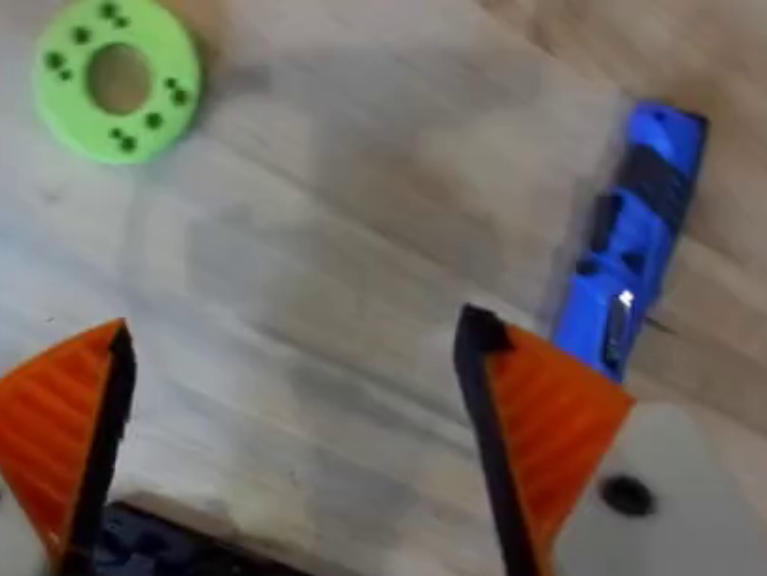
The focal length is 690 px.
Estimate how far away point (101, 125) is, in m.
0.39
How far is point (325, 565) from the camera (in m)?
0.50
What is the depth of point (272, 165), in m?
0.42
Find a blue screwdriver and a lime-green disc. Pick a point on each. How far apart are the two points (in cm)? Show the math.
Blue screwdriver: pixel (628, 235), depth ≈ 41.3 cm
Lime-green disc: pixel (118, 78), depth ≈ 39.5 cm
Offset in the image plane ≈ 31.3 cm
Depth offset = 41.3 - 39.5 = 1.8 cm
Straight-line distance = √(offset in the image plane² + depth offset²) = √(31.3² + 1.8²) = 31.4 cm
